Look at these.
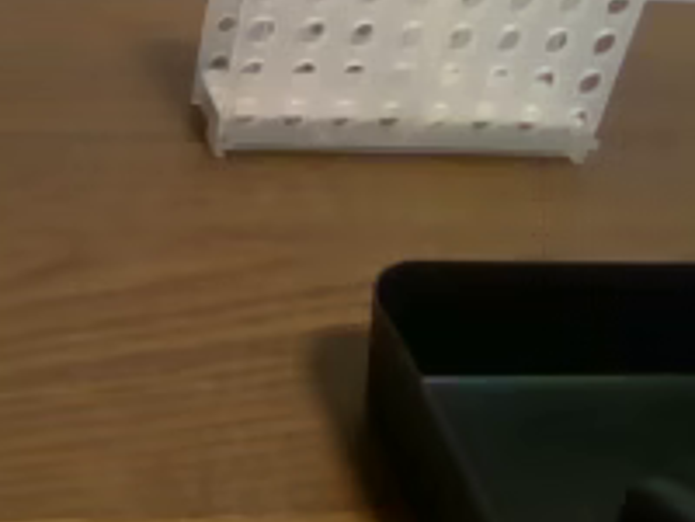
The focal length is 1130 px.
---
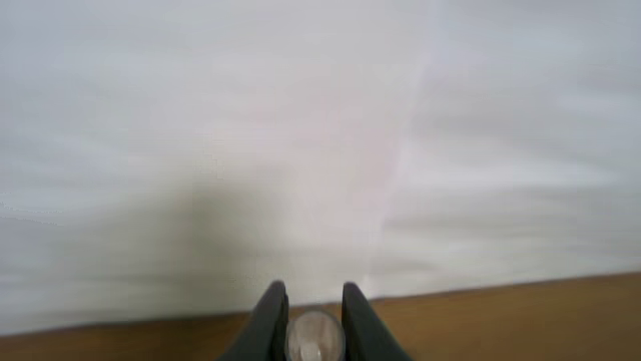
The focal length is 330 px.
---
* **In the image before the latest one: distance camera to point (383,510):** 0.351 m.
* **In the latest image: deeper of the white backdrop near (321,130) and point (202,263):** Point (202,263).
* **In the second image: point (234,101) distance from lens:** 0.270 m.
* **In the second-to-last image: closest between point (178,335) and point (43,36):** Point (178,335).
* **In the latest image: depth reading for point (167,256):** 0.378 m.
